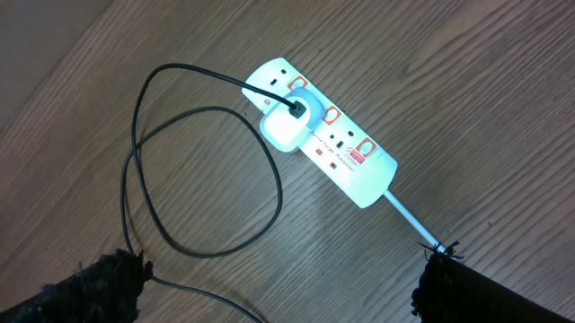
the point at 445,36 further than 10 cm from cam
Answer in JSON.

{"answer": true}

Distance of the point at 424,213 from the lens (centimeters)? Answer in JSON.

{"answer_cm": 33.3}

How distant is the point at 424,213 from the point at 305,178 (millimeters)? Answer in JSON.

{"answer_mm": 144}

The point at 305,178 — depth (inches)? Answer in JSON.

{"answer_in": 14.2}

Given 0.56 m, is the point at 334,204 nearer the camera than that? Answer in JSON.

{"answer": true}

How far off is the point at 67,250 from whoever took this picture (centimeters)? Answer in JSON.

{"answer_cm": 42.8}

